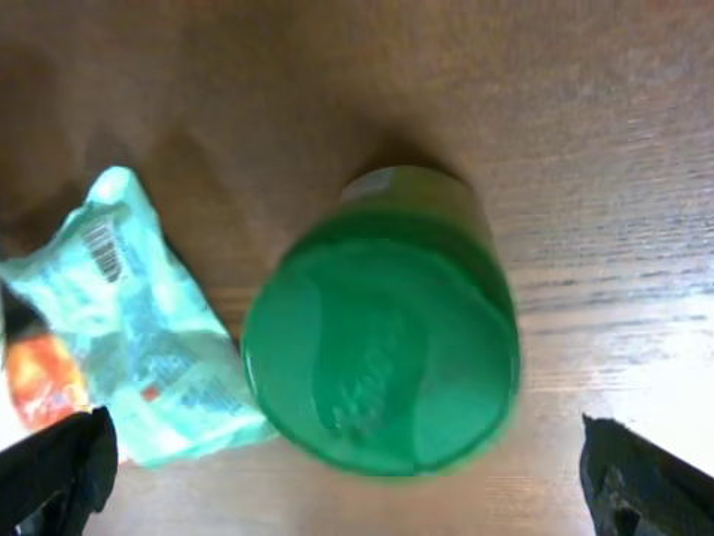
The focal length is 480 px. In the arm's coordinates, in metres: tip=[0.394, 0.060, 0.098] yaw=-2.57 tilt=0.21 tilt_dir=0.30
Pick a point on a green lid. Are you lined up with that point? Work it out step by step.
Green lid: at (380, 365)
Where the gripper would land: (350, 398)
Gap right in the image ≈ 0.007 m
Gap up in the image ≈ 0.009 m
Image right, in the arm's axes = (cos(yaw), sin(yaw)) = (cos(-2.57), sin(-2.57)) = (-0.841, -0.541)
Image up, in the arm's axes = (-sin(yaw), cos(yaw)) = (0.541, -0.841)
Move = gap right × image right + gap up × image up = 0.007 × (-0.841, -0.541) + 0.009 × (0.541, -0.841) = (-0.001, -0.011) m
Target = tip + move = (0.394, 0.060) + (-0.001, -0.011) = (0.393, 0.049) m
Length of the move = √((-0.001)² + (-0.011)²) = 0.011 m
Lined up (within 0.02 m)? 0.011 < 0.02, so yes
